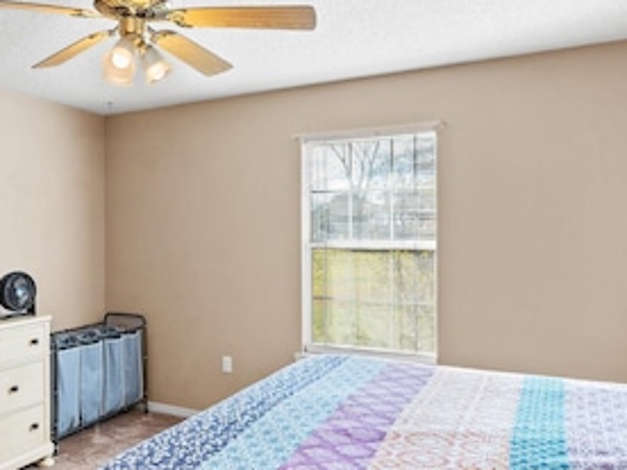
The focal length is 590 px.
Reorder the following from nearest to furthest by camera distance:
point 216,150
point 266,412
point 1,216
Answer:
point 266,412 → point 1,216 → point 216,150

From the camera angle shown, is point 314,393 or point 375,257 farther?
point 375,257

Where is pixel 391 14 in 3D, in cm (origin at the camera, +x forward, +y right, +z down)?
(288, 34, -105)

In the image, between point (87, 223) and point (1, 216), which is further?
point (87, 223)

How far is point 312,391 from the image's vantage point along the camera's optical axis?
241 centimetres

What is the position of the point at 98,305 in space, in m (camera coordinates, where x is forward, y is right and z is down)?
(4.66, -1.81, 0.59)

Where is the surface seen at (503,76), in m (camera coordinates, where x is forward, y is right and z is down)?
(3.74, 1.07, -0.95)

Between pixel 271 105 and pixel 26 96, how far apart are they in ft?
5.84

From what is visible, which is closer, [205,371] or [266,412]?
[266,412]

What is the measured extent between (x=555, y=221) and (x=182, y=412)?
9.52ft

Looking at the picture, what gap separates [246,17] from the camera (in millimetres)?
1979

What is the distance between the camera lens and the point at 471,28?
315cm

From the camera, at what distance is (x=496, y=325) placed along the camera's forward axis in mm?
3778

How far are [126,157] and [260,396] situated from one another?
2.98 metres

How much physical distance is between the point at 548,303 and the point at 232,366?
2126 mm

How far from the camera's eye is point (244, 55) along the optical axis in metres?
3.37

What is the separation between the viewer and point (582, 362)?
11.9 feet

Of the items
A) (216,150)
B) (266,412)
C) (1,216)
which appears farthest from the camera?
(216,150)

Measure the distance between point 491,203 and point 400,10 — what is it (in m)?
1.42

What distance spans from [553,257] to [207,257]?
7.48 ft

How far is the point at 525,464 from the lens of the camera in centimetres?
179

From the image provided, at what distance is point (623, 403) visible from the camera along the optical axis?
2445 mm

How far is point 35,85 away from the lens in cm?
366
